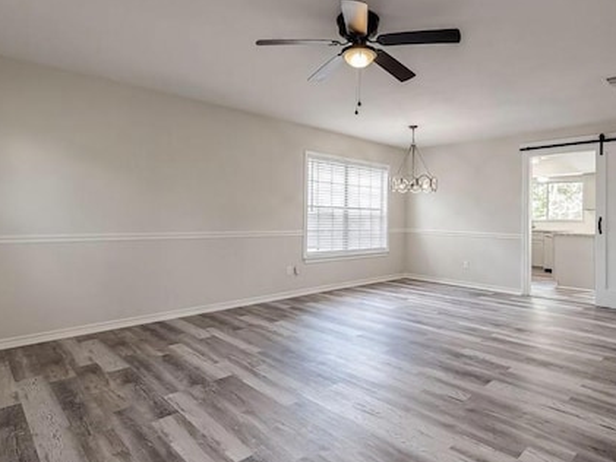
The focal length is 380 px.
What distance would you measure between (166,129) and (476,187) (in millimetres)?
4940

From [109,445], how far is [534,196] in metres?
9.91

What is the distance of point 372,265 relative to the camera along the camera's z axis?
278 inches

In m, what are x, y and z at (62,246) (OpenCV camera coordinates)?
(-2.38, 0.13, 4.24)

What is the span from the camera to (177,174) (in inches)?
192

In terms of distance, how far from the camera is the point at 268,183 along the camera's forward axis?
5649 mm

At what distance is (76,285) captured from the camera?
434 centimetres

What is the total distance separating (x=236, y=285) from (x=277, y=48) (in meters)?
3.21

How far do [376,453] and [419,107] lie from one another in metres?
3.92

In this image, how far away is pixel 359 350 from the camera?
140 inches

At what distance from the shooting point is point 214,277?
523 cm

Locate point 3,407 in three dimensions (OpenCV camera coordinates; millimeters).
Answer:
(-1892, 1107, 2838)

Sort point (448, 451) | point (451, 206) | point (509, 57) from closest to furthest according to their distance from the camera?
point (448, 451), point (509, 57), point (451, 206)

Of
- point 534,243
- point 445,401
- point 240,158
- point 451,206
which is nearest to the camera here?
point 445,401

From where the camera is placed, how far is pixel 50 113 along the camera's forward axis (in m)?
4.12

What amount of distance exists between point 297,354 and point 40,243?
2718 mm

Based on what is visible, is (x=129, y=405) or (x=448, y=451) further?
(x=129, y=405)

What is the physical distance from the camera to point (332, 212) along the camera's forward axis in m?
6.47

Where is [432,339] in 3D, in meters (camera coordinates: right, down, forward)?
(1.27, 1.09, 3.75)

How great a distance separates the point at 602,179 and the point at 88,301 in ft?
21.6

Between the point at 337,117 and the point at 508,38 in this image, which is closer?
the point at 508,38

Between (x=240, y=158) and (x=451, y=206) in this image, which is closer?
(x=240, y=158)

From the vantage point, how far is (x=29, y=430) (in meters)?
2.52
